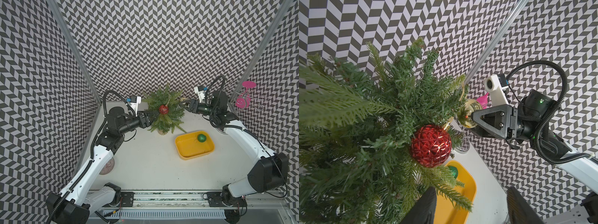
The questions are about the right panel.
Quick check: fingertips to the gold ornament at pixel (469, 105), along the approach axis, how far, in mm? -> 173
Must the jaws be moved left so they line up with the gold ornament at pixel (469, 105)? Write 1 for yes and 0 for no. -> 0
